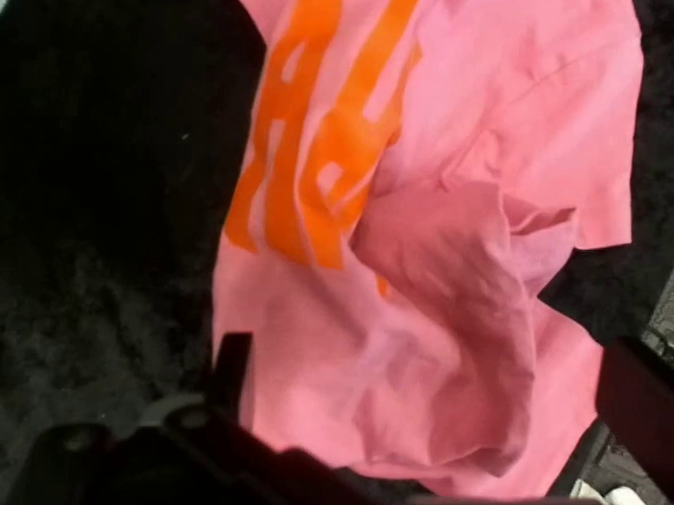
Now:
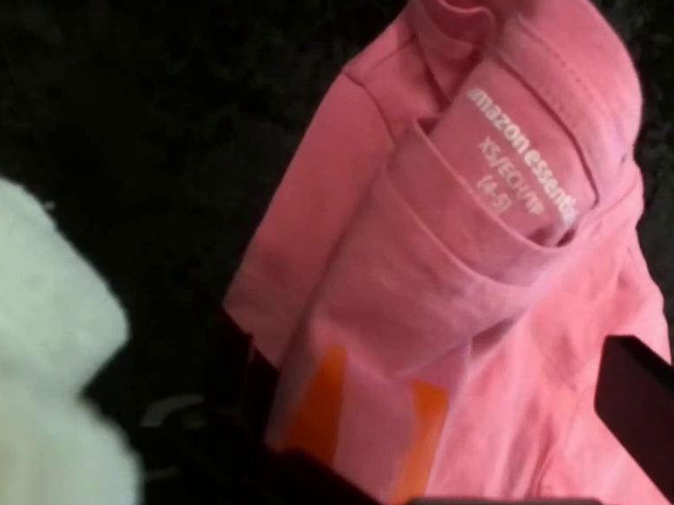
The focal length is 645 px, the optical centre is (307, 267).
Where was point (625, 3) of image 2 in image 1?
out of view
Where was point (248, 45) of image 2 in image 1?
out of view
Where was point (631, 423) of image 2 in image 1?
on the gripper
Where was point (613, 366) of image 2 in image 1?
on the gripper
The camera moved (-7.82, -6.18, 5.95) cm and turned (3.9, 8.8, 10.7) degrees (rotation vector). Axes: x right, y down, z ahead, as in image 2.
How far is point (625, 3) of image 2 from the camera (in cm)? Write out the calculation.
In image 1: out of view, so can't triangulate
Depth by eye ≈ 22.3 cm
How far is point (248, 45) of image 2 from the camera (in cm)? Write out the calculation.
In image 1: out of view, so can't triangulate
Depth by eye ≈ 18.5 cm
